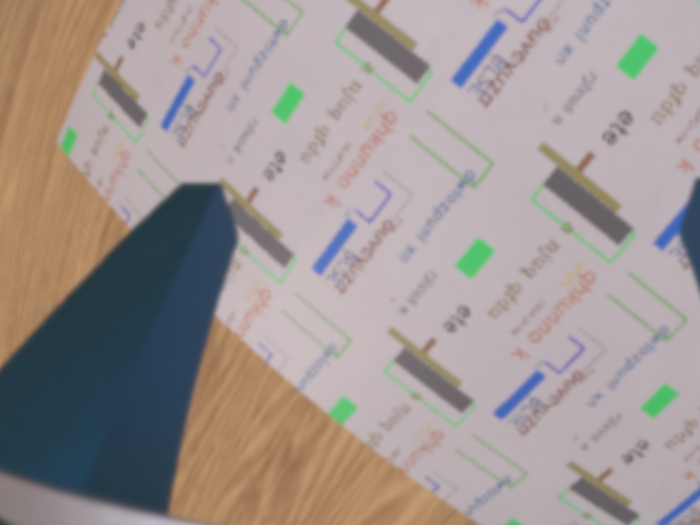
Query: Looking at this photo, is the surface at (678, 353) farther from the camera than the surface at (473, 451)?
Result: No.
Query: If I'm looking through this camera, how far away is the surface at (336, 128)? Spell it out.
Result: Eighteen centimetres.
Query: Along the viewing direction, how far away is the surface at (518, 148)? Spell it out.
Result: Seventeen centimetres.
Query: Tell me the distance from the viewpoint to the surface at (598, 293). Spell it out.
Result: Seventeen centimetres.
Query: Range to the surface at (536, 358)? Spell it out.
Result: Eighteen centimetres.
